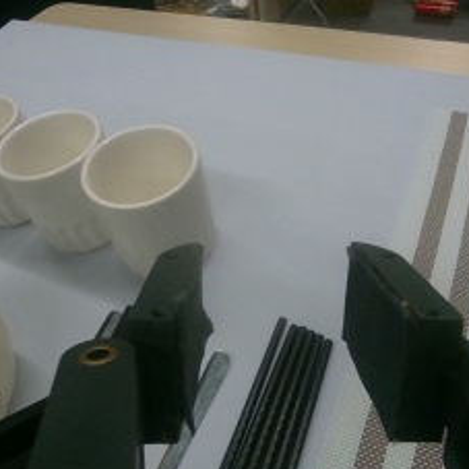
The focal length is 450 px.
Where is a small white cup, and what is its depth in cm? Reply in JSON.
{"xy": [143, 178], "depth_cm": 26.6}
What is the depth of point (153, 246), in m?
0.239
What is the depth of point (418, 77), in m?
0.361
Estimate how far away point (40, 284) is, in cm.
28.0
